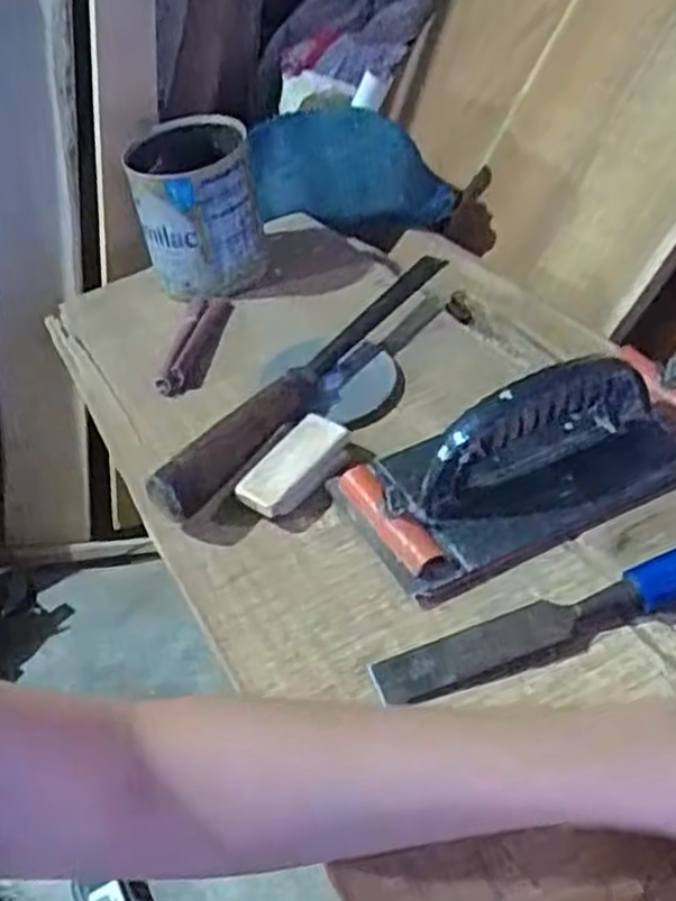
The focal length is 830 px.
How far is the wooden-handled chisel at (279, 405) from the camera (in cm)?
56.7
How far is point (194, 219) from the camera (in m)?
0.643
